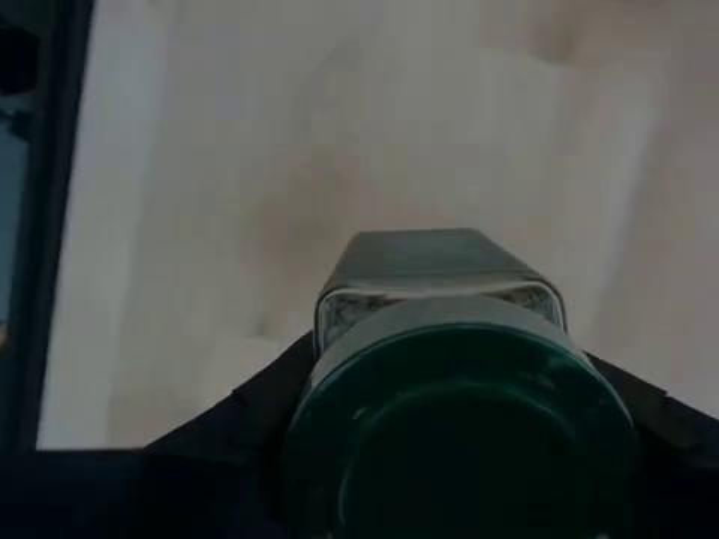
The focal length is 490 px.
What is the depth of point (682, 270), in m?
0.231
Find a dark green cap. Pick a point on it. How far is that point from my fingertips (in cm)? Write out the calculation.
Where the fingertips would meet: pixel (434, 353), depth ≈ 10.9 cm
Dark green cap: pixel (459, 412), depth ≈ 6.6 cm
Forward = object depth − fingertip depth = 6.6 − 10.9 = -4.3 cm
Right of the fingertips ≈ -0.1 cm
Down from the fingertips ≈ 0.1 cm
Straight-line distance = √(forward² + right² + down²) = √((-4.3)² + (-0.1)² + 0.1²) = 4.3 cm
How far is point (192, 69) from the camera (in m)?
0.211
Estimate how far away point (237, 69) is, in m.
0.211
